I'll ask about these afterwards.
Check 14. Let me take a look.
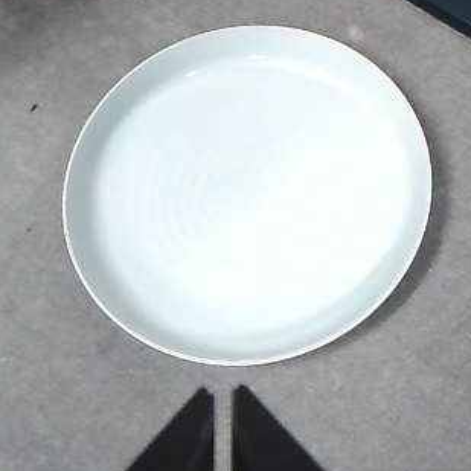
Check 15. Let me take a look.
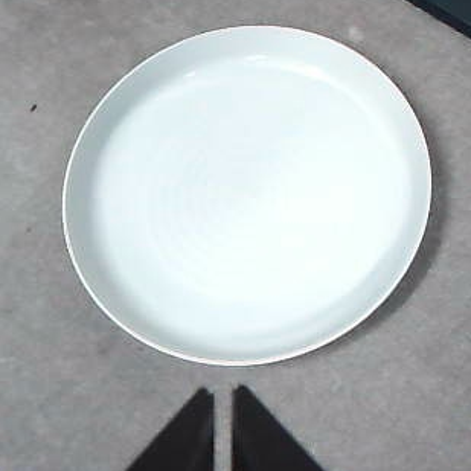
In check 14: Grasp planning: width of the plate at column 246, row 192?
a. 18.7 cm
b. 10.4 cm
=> a. 18.7 cm
